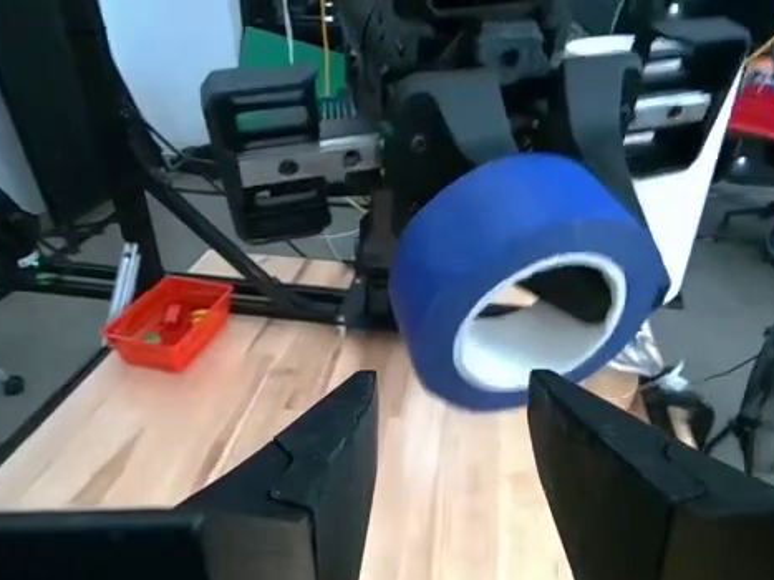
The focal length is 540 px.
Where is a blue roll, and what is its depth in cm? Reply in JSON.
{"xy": [526, 217], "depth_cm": 11.0}
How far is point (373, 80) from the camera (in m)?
0.21
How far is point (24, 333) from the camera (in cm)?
213.4
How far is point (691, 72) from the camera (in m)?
0.20
